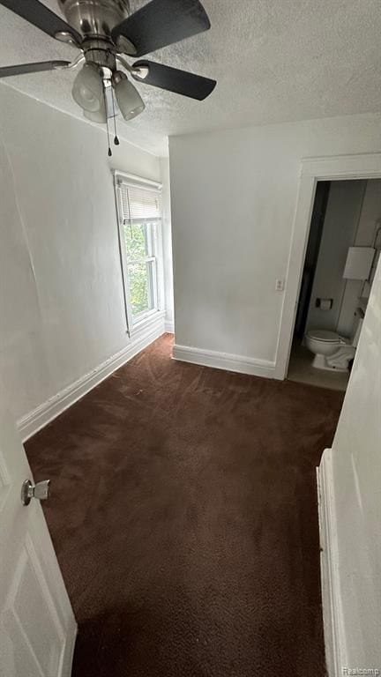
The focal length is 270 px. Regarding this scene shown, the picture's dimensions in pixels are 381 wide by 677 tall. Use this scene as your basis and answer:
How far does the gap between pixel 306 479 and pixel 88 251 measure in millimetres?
2505

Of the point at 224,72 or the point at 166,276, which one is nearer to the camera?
the point at 224,72

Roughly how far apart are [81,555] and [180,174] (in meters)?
2.95

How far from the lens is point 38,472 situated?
5.94ft

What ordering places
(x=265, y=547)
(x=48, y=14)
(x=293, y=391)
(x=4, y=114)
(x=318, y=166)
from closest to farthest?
(x=48, y=14) < (x=265, y=547) < (x=4, y=114) < (x=318, y=166) < (x=293, y=391)

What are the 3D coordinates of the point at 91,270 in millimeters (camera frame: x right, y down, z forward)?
(-930, -641, 2543)

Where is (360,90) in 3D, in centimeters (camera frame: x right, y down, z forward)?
(102, -148, 162)

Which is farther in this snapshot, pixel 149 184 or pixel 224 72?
pixel 149 184

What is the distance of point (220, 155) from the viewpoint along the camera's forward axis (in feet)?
7.89

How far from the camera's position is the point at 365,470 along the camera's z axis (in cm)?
102

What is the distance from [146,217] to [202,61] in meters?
1.98

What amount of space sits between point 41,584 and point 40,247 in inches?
77.9

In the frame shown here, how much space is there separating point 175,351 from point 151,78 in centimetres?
247

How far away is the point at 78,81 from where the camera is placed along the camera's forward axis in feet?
3.35

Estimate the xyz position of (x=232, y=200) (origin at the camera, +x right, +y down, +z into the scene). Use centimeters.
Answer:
(38, -126, 249)

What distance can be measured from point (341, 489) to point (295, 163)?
234 centimetres

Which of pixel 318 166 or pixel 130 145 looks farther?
pixel 130 145

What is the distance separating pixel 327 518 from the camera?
140cm

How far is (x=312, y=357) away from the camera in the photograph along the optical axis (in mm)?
3354

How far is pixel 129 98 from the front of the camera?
1144mm

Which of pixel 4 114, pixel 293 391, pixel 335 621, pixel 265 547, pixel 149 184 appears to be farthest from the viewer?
pixel 149 184

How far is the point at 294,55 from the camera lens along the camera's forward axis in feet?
4.29

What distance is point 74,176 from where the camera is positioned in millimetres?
2211
